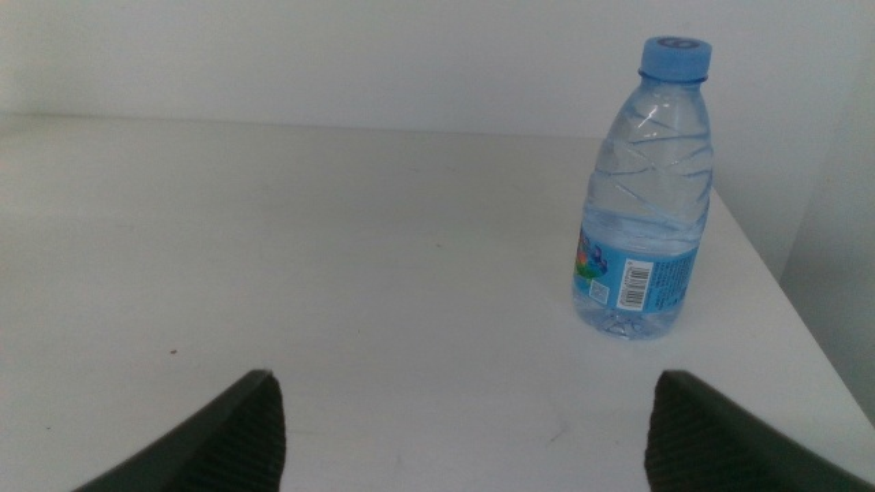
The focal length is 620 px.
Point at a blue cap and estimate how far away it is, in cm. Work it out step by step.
Pixel: (676, 59)
Edges: (643, 55), (708, 63)
Size in the image = sqrt((708 - 643)^2 + (63 - 55)^2) = 65 px
Actual size ≈ 3.0 cm
Depth = focal length * actual size / size in the image = 620 * 3.0 / 65 = 28.6 cm
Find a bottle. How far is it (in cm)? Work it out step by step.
Pixel: (645, 207)
Edges: (622, 336), (678, 37)
Size in the image = sqrt((678 - 622)^2 + (336 - 37)^2) = 304 px
Actual size ≈ 16.5 cm
Depth = focal length * actual size / size in the image = 620 * 16.5 / 304 = 33.7 cm
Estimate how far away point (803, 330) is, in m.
0.379
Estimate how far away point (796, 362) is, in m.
0.353
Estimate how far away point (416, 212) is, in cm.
49.2
